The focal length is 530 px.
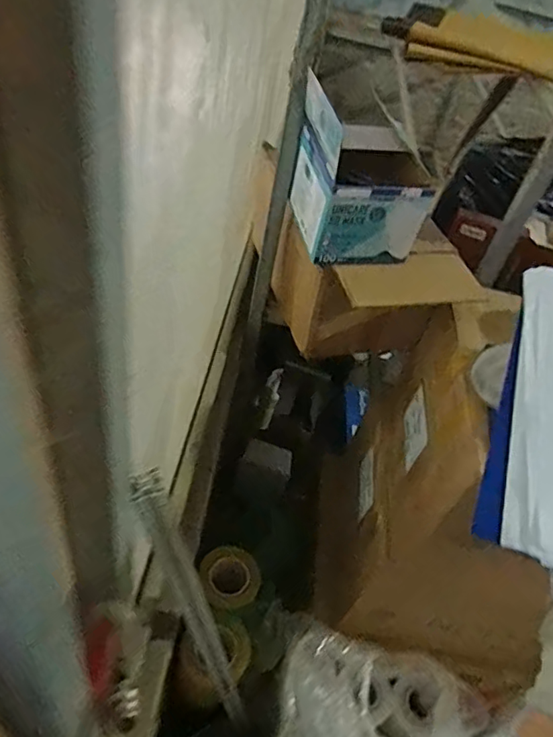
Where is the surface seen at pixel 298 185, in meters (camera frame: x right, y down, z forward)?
(0.037, -0.310, 0.905)

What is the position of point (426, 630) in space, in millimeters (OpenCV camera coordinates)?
(289, 505, 1027)

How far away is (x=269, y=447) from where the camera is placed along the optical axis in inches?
54.92

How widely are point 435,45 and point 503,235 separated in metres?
0.378

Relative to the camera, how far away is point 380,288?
0.853 metres

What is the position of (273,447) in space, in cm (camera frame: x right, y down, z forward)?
(-0.8, 20.6, 139.5)

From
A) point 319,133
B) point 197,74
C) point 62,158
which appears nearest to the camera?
point 62,158

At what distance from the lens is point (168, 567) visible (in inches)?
30.26

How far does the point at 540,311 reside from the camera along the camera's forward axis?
0.518 metres

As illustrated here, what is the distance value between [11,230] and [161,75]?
0.163 m

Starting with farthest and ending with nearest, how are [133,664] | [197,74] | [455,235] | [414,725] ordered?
[455,235]
[414,725]
[133,664]
[197,74]

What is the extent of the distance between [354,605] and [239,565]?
262 mm

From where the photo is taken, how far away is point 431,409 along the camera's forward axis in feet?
2.969

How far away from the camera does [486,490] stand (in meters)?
0.432

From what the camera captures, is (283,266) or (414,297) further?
(283,266)

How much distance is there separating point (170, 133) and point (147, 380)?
241 mm

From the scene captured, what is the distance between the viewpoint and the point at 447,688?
1000 mm

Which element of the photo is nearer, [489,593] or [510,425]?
[510,425]

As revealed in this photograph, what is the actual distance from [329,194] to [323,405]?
1.135m

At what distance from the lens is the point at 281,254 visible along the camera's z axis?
40.41 inches

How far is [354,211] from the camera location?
0.785 metres

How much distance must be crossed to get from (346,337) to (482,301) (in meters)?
0.266

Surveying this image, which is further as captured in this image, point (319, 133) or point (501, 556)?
point (501, 556)
